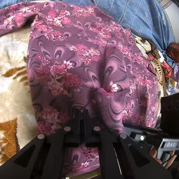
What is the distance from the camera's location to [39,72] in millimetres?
91

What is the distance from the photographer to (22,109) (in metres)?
0.09

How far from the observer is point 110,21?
8.28 inches

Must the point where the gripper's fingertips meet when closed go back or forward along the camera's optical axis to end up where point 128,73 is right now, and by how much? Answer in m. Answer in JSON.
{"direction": "forward", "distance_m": 0.044}

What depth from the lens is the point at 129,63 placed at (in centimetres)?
19.6

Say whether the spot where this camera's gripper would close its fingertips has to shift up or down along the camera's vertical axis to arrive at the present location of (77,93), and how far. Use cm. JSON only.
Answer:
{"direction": "up", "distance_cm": 2.9}

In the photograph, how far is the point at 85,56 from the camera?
5.66 inches

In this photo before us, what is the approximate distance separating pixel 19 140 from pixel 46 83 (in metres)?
0.10

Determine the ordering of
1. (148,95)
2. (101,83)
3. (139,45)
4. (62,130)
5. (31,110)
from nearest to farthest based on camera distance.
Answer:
(62,130) → (31,110) → (101,83) → (148,95) → (139,45)

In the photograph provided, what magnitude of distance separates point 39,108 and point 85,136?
0.06 m

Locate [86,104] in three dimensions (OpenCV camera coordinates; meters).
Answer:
(-0.004, 0.021, 0.121)

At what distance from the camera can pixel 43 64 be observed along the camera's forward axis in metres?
0.10

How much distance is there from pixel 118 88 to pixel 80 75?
0.194 ft

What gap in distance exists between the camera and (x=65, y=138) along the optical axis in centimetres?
6.4

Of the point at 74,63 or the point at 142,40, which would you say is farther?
the point at 142,40

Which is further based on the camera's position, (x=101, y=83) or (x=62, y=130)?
(x=101, y=83)

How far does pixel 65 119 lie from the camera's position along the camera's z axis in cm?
10.1

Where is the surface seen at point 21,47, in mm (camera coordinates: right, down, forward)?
(-116, -76, 98)

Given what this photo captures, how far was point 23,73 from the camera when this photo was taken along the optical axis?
96mm

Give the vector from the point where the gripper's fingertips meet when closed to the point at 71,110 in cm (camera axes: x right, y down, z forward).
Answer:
(-1.1, -0.7, -2.0)

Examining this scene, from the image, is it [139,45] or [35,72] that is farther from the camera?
[139,45]

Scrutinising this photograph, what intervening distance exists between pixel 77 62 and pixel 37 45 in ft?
0.23

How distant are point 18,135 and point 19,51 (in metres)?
0.13

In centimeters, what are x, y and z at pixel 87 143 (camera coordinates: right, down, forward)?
(0.0, 4.7, 6.3)

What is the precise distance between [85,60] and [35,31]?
10.6 centimetres

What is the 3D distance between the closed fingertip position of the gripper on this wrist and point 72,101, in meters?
0.03

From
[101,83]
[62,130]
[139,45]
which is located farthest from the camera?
[139,45]
